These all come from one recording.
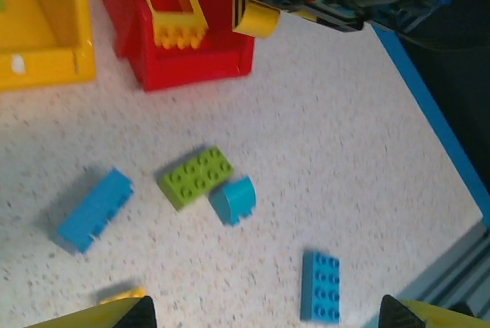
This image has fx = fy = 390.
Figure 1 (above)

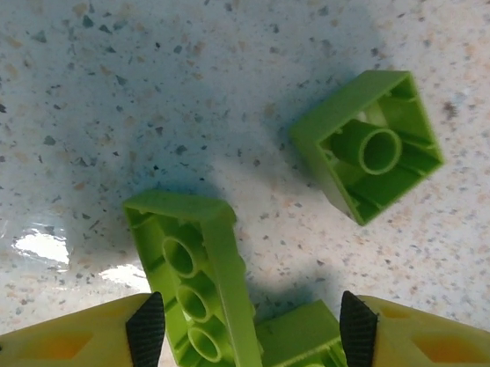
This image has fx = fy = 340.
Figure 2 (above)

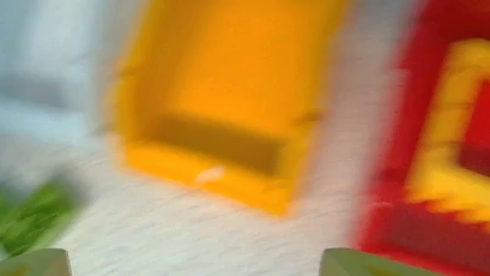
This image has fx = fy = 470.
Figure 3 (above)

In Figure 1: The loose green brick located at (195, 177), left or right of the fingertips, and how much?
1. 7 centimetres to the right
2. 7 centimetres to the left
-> 2.
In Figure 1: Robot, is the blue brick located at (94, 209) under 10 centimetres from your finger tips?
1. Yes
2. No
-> 2.
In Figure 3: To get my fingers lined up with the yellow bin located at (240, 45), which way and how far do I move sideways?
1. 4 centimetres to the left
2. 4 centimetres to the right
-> 2.
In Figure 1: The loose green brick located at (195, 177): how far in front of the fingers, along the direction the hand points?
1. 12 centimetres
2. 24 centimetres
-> 2.
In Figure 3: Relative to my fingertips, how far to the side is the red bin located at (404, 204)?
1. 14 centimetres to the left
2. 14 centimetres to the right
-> 2.
